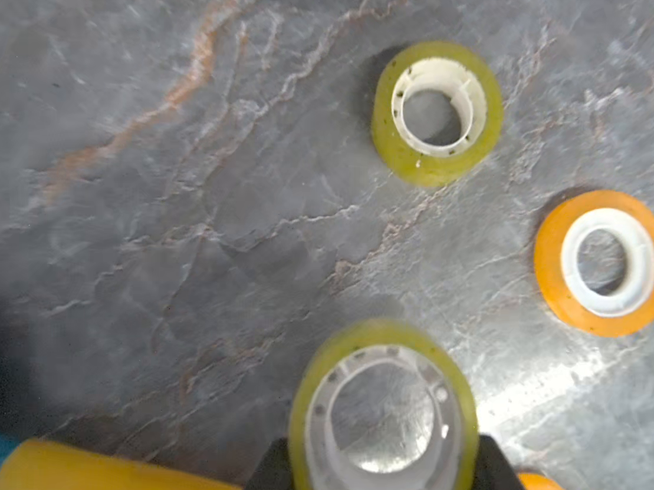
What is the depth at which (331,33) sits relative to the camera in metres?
0.161

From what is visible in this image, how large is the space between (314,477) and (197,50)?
0.149 m

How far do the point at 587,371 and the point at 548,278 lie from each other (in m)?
0.040

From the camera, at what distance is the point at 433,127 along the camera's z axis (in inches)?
6.17

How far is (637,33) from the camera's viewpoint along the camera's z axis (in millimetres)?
157

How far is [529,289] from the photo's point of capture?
15.2cm

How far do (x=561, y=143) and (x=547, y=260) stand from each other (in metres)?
0.048

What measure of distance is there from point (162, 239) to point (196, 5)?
8.8cm

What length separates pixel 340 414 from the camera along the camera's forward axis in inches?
5.96

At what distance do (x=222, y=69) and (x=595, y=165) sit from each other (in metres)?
0.157

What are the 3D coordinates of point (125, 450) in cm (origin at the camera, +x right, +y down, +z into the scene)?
(-7.0, 6.9, 15.4)

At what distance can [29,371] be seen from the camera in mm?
157

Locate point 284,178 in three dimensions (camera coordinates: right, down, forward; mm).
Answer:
(-15, -25, 158)

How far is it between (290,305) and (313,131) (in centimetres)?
6.4

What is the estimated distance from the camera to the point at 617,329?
142 mm

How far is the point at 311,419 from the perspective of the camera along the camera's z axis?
88 millimetres

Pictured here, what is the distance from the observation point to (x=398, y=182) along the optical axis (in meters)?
0.156

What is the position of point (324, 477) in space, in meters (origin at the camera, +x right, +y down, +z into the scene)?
(0.000, 0.046, 0.086)
